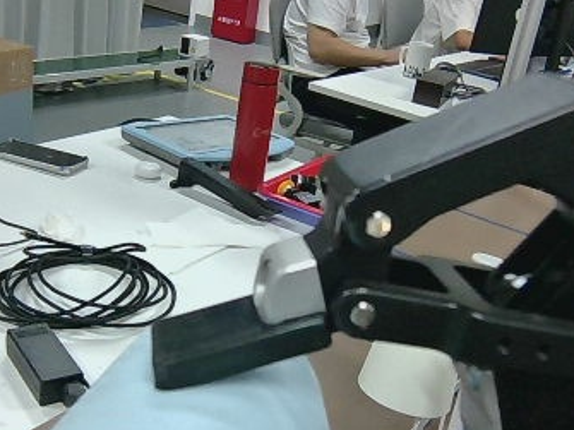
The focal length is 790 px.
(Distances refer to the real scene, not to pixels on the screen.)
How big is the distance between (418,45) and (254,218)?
141.6 cm

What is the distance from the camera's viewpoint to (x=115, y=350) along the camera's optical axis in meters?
0.882

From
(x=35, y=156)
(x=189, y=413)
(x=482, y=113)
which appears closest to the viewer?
(x=189, y=413)

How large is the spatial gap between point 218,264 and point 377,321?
955mm

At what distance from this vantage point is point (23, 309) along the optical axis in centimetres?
91.1

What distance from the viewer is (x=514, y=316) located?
0.176 metres

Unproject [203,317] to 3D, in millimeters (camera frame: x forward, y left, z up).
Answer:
(178, 19, -23)

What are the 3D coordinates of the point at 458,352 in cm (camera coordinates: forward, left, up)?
(17.4, -3.8, -3.0)

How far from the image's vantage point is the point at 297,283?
16.9 centimetres

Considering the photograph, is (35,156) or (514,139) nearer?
(514,139)

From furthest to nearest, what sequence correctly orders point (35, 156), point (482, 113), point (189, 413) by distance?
point (35, 156) > point (482, 113) > point (189, 413)

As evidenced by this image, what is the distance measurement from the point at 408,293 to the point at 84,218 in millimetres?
1073

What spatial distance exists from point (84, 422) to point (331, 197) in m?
0.070

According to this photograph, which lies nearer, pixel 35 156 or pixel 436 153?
pixel 436 153

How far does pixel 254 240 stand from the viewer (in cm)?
121.2

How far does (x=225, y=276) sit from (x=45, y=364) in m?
0.343

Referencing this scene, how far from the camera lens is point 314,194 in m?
1.345

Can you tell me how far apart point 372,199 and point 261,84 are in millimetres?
1161

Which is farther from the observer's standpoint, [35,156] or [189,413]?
[35,156]

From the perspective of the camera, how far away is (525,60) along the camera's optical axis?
134.2 centimetres

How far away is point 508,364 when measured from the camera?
0.574 feet

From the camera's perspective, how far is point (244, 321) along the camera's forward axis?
17.4 centimetres

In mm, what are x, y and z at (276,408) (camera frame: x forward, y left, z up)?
(169, 2, -41)
